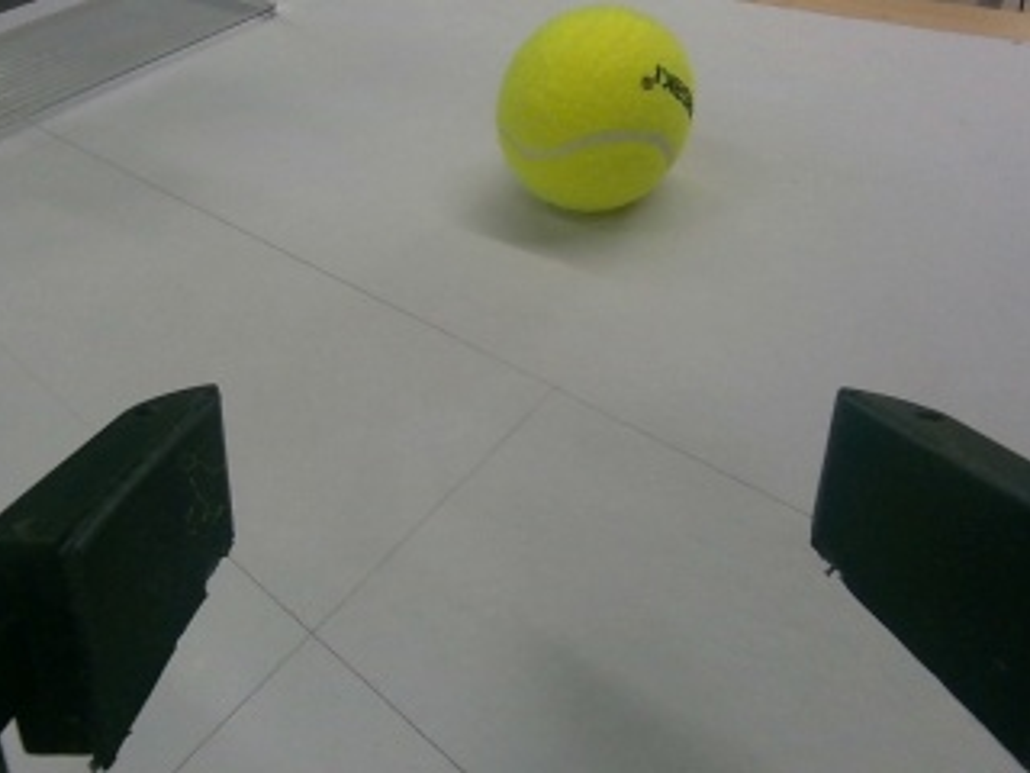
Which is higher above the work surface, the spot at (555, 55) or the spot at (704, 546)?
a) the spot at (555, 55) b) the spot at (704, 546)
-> a
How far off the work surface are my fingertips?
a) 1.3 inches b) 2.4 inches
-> b
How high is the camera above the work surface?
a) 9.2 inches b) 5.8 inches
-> b
